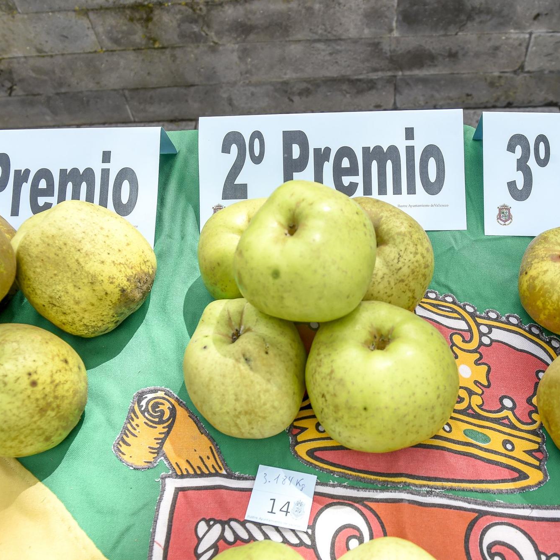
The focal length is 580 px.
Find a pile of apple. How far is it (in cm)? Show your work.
Location: (325, 289)
Opposite edges: (214, 216), (431, 436)
Apparent size = sqrt((431 - 214)^2 + (436 - 216)^2) = 309 px
Actual size: about 24.1 cm
Depth = focal length * actual size / apparent size = 580 * 24.1 / 309 = 45.2 cm
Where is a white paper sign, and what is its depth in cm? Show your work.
Location: (339, 160)
Opposite edges: (198, 152), (463, 165)
Apparent size = sqrt((463 - 198)^2 + (165 - 152)^2) = 265 px
Actual size: about 29.6 cm
Depth = focal length * actual size / apparent size = 580 * 29.6 / 265 = 64.8 cm
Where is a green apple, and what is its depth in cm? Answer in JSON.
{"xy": [11, 390], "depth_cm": 46.0}
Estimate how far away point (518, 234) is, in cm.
63.3
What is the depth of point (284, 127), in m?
0.65
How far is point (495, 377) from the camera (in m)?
0.56
